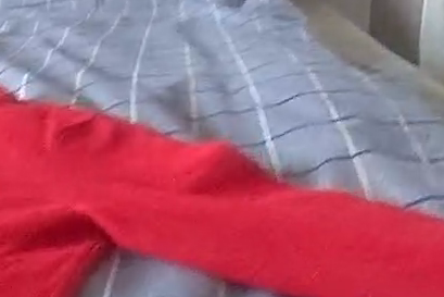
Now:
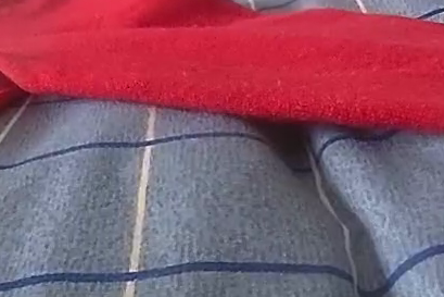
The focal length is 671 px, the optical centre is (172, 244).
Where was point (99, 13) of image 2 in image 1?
[160, 170]
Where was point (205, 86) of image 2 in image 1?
[259, 265]
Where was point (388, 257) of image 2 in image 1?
out of view
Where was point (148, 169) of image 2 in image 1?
out of view
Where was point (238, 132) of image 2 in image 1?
out of view
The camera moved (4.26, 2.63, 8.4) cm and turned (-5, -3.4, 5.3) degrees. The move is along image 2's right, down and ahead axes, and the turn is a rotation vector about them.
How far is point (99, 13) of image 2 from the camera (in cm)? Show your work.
In image 1: (160, 170)
Lens distortion: too large to triangulate
Depth by eye: about 28.2 cm
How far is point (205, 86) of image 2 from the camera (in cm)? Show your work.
In image 1: (259, 265)
Lens distortion: small
With the camera's turn undone = (259, 265) rotated by (5, 3.4, -5.3) degrees = (299, 196)
Parallax in y = 196 - 86 = 110 px
Pixels from centre = 196 - 244 = -48 px
Depth = (focal length * move down - pixels from centre * move ahead) / parallax = (671 * 2.63 - (-48) * 8.4) / 110 = (1764.73 - (-403.2)) / 110 = 2167.93 / 110 = 19.7 cm
